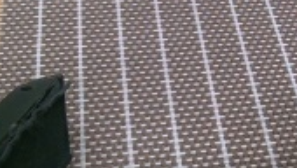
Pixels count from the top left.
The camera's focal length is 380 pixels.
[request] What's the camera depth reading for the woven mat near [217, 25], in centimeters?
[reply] 12.4 centimetres
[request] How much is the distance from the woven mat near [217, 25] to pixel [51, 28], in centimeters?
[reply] 5.4 centimetres
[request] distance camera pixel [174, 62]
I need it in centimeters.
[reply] 11.8 centimetres
